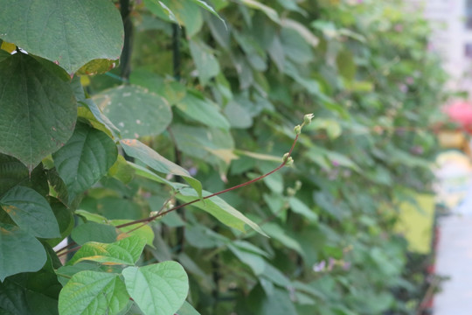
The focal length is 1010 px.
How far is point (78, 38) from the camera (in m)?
1.017
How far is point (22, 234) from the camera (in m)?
0.997
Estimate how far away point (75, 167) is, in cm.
108.0
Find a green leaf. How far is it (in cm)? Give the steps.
Position in the image: (219, 210)
Edges: (179, 191), (266, 234)
Apparent size = sqrt((266 - 179)**2 + (234 - 191)**2) = 97 px
True size ~ 10.8 cm
Distance = focal length * true size / apparent size = 1010 * 10.8 / 97 = 112.5 cm
